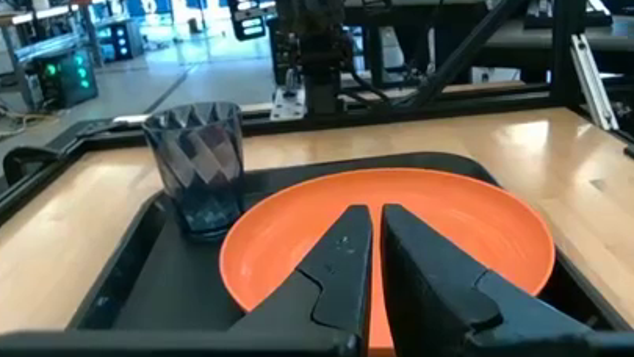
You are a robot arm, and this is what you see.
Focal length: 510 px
Quick one: depth of the spot at (390, 274)?
A: 10 cm B: 76 cm C: 38 cm D: 19 cm
=> A
What is the distance between the camera and the spot at (346, 86)?
A: 86 cm B: 175 cm C: 355 cm
=> A
Work out how far the spot at (298, 157) is from the camera's viewpoint.
A: 67 cm B: 111 cm C: 41 cm D: 182 cm
=> A
How far back from the lens is the spot at (82, 265)?
A: 47 cm B: 30 cm
=> A
How much distance separates the camera from the spot at (151, 166)?
A: 69 cm B: 127 cm
=> A
For the spot at (431, 19) and the spot at (556, 263), whose distance to the camera is larger?
A: the spot at (431, 19) B: the spot at (556, 263)
=> A
Any idea how far the spot at (431, 19) is from the spot at (556, 263)?
A: 72 cm B: 35 cm
=> A
Next, the distance between the spot at (298, 157) and the spot at (346, 86).
A: 47 cm B: 24 cm
=> B
